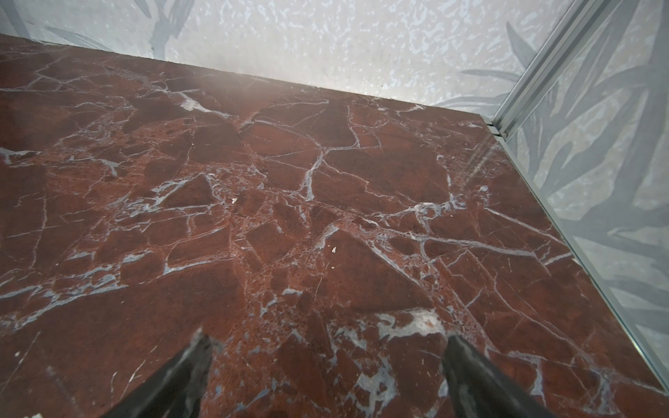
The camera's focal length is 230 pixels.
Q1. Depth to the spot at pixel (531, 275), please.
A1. ~0.217 metres

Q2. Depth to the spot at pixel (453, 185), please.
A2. ~0.278 metres

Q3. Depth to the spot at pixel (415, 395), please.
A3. ~0.148 metres

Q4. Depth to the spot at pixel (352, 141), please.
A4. ~0.303 metres

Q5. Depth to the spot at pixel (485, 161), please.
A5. ~0.319 metres

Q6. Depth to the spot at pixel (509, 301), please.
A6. ~0.197 metres

